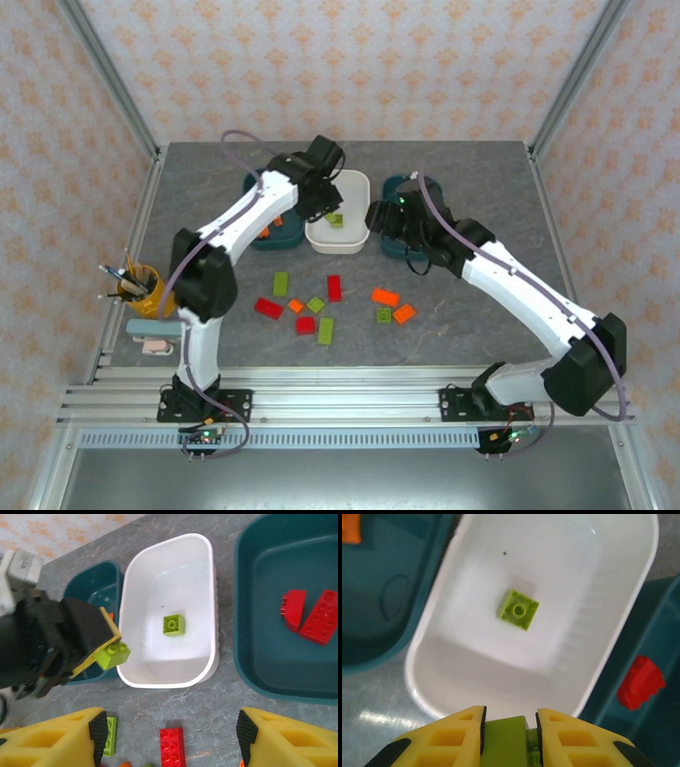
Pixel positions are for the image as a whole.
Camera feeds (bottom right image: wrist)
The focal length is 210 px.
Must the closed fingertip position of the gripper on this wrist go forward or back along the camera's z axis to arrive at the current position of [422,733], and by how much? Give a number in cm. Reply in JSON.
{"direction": "back", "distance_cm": 2.7}

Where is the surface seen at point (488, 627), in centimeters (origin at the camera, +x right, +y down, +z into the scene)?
(-2.2, -1.4, 22.2)

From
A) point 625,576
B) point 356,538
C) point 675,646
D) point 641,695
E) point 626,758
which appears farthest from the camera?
point 675,646

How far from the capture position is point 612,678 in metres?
0.210

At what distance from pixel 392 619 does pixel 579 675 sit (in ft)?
0.622

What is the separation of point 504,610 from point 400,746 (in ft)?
0.518

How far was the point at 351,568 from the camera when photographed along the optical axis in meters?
0.177

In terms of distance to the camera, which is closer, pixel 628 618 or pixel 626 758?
pixel 626 758

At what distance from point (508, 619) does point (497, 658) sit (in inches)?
1.97

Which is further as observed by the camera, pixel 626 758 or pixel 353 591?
pixel 353 591

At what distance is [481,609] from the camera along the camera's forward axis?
8.51 inches

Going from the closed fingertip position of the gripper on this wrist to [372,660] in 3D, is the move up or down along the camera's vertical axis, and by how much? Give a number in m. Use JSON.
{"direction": "up", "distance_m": 0.021}

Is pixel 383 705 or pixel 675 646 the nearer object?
pixel 383 705

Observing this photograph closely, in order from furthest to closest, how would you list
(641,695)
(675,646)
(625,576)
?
(675,646) > (641,695) > (625,576)

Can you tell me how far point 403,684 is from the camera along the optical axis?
0.209 m

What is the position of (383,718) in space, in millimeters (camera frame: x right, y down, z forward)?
(-127, 79, 210)

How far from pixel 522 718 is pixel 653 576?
0.966ft

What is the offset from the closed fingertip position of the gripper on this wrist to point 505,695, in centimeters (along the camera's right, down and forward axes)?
(-0.5, 2.8, 14.4)

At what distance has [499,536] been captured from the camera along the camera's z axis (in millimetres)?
207

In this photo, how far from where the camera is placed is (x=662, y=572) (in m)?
0.281

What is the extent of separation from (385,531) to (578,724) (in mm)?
211

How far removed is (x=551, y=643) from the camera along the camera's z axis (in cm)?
24.7

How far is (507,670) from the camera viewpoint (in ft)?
0.777

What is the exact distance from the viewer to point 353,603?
18.2cm

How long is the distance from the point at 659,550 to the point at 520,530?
7.82 inches

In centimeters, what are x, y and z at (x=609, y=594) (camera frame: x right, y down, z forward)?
(10.5, -4.9, 21.5)

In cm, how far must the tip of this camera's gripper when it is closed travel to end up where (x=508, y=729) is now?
0.8
